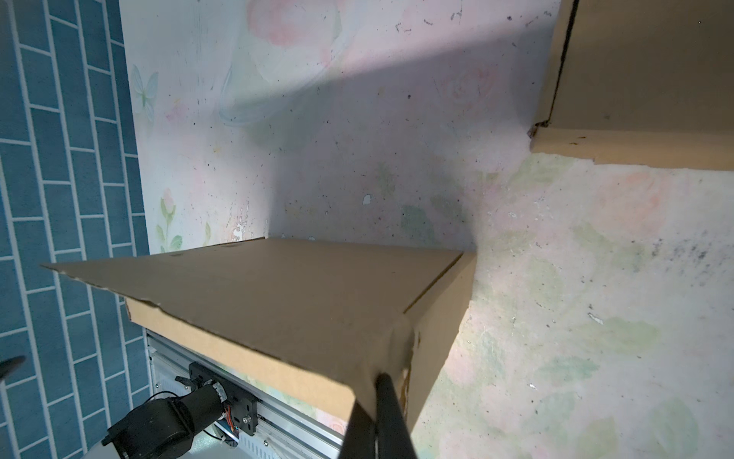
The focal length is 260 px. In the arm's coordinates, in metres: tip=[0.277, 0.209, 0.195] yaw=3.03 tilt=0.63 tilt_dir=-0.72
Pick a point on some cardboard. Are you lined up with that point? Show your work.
Cardboard: pixel (638, 93)
Going straight down, the gripper lands at: (370, 388)
Offset right in the image: about 0.096 m
Offset up in the image: about 0.120 m
Image right, in the arm's axes = (cos(yaw), sin(yaw)) = (cos(3.03), sin(3.03)) = (-0.994, 0.111)
Image up, in the arm's axes = (-sin(yaw), cos(yaw)) = (-0.111, -0.994)
Move = offset right * image right + offset up * image up = 0.096 * (-0.994, 0.111) + 0.120 * (-0.111, -0.994) = (-0.109, -0.109) m
Goal = tip + move = (0.277, 0.209) + (-0.109, -0.109) = (0.168, 0.100) m
Length of the move = sqrt((-0.109)^2 + (-0.109)^2) = 0.154 m
Lined up (within 0.02 m)? 0.154 >= 0.02, so no
